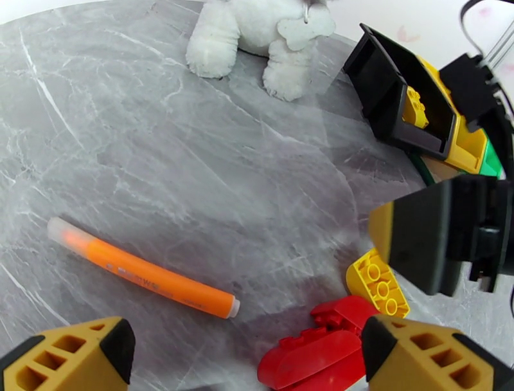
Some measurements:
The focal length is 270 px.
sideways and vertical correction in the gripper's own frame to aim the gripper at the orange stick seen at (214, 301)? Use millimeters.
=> 22 mm left; 35 mm down
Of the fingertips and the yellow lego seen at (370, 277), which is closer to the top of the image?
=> the yellow lego seen at (370, 277)
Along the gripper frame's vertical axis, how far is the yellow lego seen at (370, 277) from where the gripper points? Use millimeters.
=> 45 mm down
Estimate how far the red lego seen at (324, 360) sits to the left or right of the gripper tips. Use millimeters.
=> 41 mm right
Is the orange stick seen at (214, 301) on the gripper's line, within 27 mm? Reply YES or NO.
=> NO
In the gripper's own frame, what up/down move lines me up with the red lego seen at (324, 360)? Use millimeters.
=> 57 mm down
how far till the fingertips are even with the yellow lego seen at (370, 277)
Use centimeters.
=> 7.3 cm
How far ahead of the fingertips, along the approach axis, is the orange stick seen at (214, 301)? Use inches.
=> 1.9 in
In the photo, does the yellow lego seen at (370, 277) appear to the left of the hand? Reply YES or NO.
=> NO
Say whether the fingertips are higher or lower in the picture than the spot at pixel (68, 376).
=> higher
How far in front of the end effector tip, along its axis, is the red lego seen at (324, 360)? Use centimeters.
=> 1.6 cm
